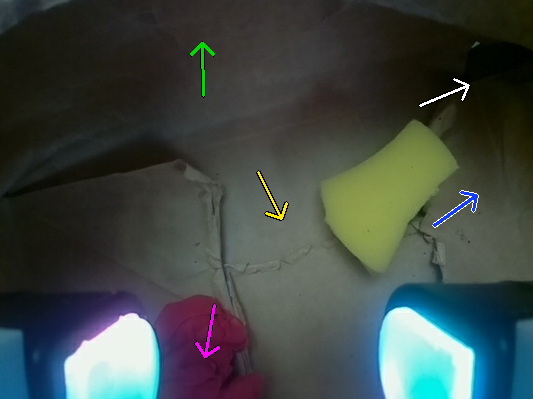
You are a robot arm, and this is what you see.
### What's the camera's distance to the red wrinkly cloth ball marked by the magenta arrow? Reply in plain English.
The z-distance from the camera to the red wrinkly cloth ball marked by the magenta arrow is 10.8 cm.

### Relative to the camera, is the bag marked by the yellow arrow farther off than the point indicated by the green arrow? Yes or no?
Yes

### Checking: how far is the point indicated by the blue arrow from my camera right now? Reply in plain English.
In this image, the depth of the point indicated by the blue arrow is roughly 15.5 cm.

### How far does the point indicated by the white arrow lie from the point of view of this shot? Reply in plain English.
From where the picture was taken, the point indicated by the white arrow is about 15.0 cm away.

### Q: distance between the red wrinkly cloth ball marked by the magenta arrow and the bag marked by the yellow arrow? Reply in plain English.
Taking depth into account, the red wrinkly cloth ball marked by the magenta arrow and the bag marked by the yellow arrow are 6.8 cm apart.

